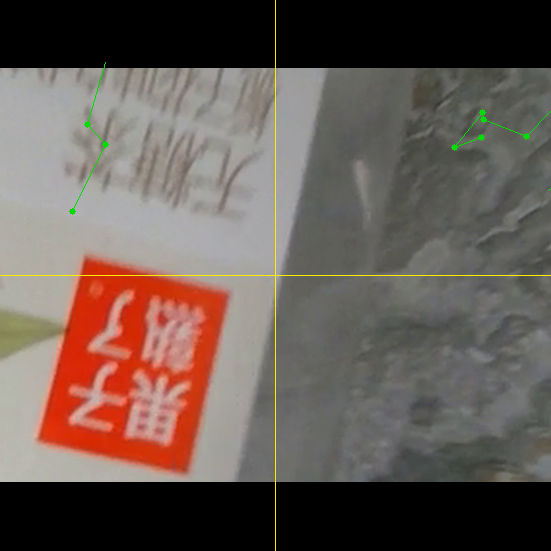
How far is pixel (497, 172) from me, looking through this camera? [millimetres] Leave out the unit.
116
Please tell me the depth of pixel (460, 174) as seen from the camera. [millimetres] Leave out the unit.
115
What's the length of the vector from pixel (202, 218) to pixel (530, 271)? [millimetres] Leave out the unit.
76
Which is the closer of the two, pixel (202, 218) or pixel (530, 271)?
pixel (202, 218)
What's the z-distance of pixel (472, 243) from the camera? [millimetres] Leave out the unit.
115
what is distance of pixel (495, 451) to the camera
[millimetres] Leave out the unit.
115
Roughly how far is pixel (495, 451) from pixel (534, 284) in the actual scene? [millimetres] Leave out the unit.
24
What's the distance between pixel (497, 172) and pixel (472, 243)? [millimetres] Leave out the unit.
11
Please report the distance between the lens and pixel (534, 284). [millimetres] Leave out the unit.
117
